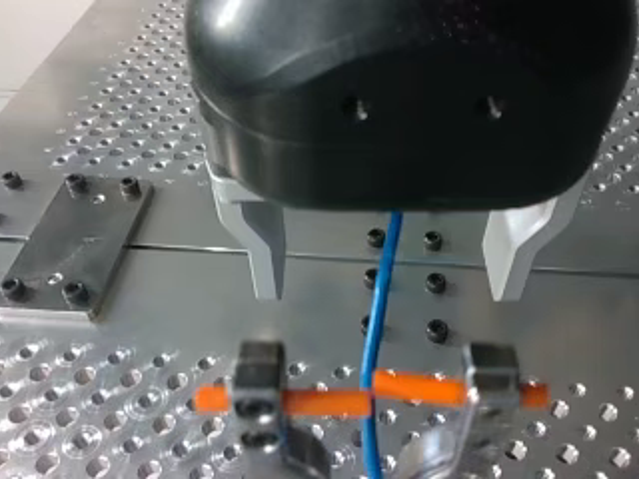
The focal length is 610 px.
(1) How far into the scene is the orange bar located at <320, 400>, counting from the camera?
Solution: 7.1 centimetres
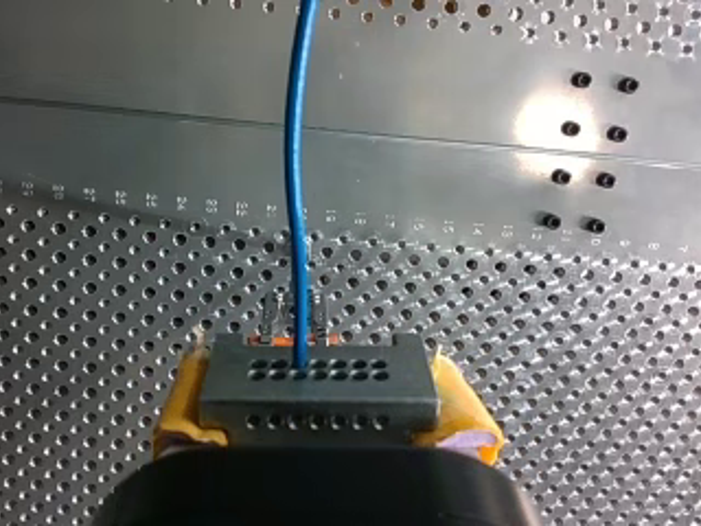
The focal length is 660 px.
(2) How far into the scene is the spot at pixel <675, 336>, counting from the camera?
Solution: 48.4 centimetres
